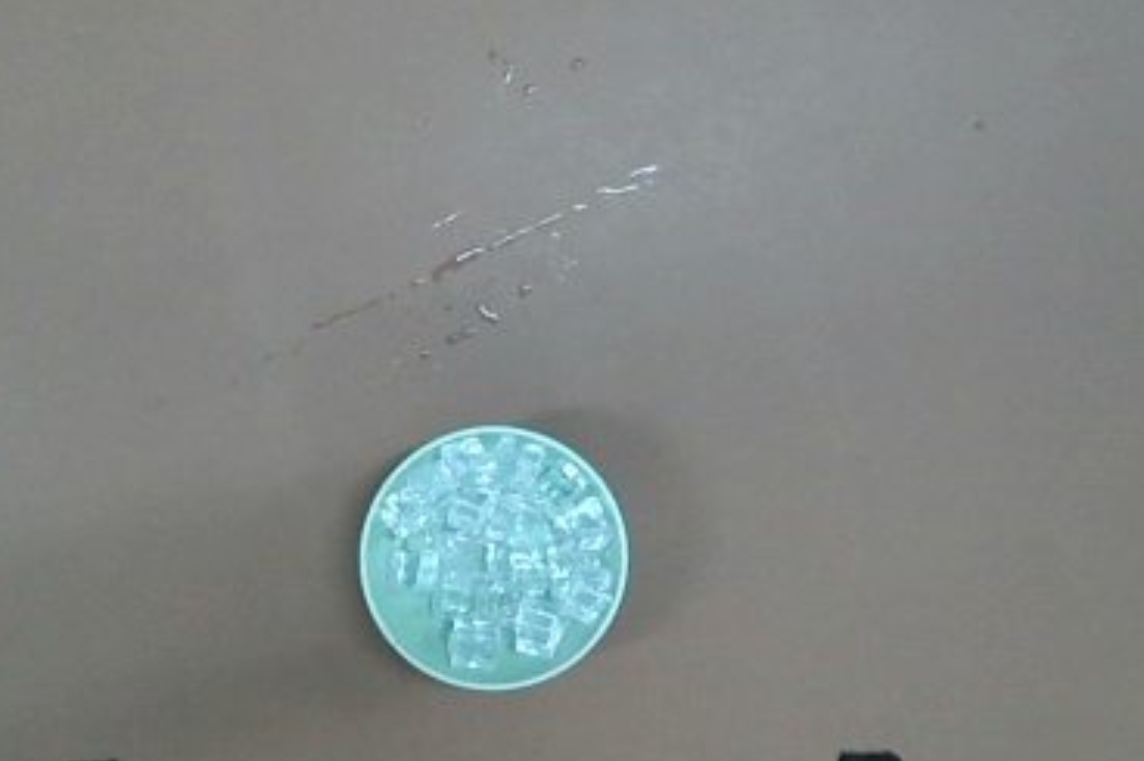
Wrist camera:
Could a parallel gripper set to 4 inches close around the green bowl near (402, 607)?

Nope

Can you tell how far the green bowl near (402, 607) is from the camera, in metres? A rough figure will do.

Depth: 0.62 metres.

